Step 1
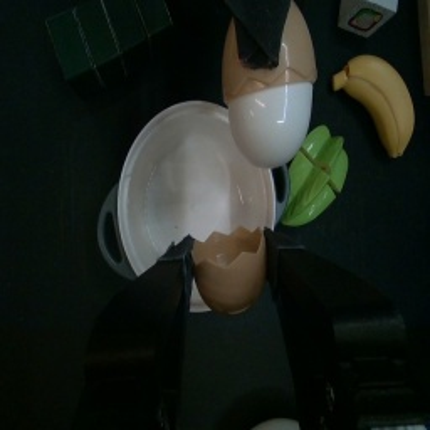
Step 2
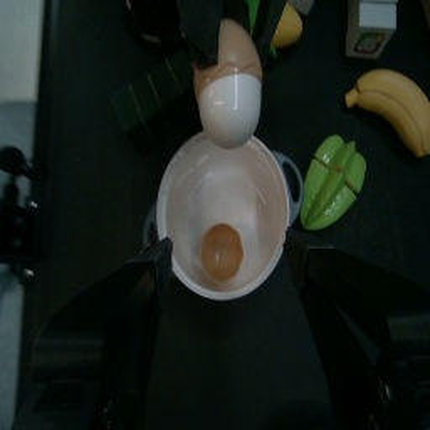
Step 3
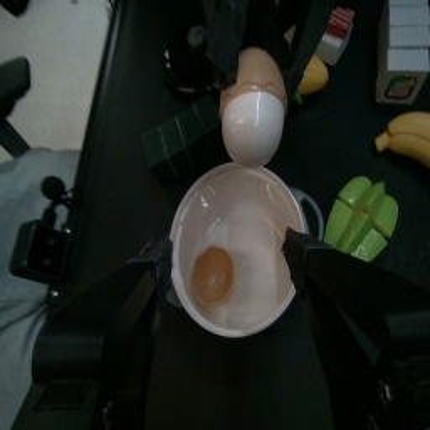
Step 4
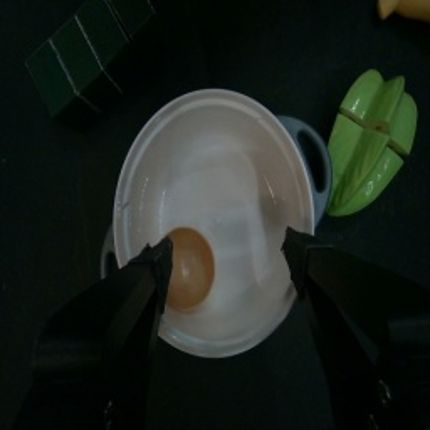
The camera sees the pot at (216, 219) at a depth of 8 inches.
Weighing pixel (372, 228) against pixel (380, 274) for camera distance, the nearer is pixel (380, 274).
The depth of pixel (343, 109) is 7 inches.
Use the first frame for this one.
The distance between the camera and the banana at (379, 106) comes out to 10 inches.
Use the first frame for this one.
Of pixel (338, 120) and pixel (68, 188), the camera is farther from pixel (338, 120).
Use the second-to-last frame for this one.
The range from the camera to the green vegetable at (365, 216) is 9 inches.
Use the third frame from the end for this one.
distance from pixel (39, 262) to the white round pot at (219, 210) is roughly 8 inches
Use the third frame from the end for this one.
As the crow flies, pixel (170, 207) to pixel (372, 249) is 8 inches.
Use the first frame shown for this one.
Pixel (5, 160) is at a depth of 8 inches.
